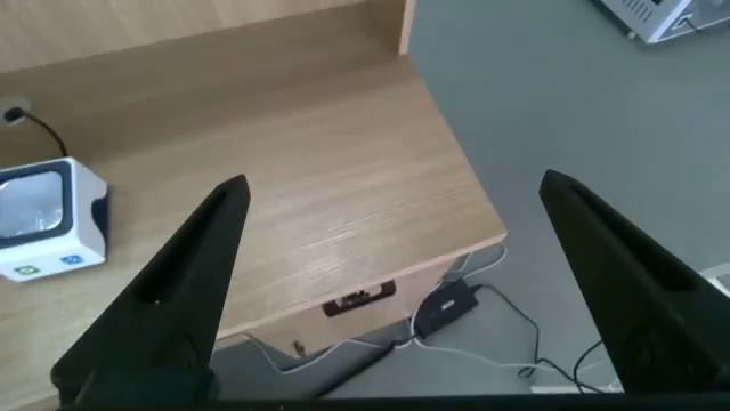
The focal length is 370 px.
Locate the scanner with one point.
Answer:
[47,217]

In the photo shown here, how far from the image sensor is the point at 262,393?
1.011 m

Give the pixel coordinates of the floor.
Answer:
(479, 331)
